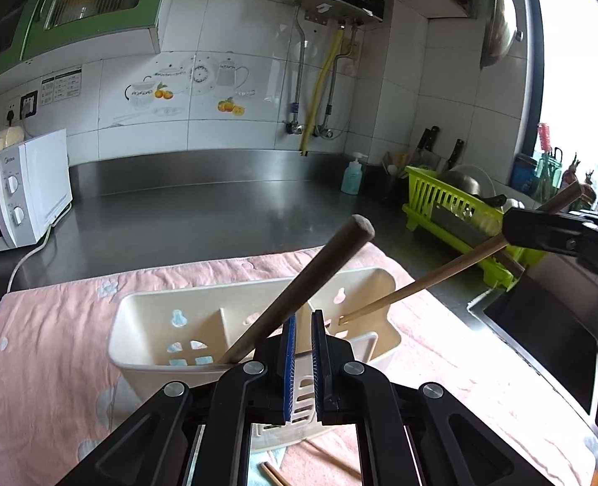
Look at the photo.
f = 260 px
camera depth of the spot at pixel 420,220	67.5 cm.
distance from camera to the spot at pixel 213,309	15.5 cm.
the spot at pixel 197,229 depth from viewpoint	54.2 cm.
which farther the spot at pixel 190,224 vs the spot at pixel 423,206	The spot at pixel 423,206.
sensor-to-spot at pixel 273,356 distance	8.5 cm.
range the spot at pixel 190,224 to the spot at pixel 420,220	60.9 cm.
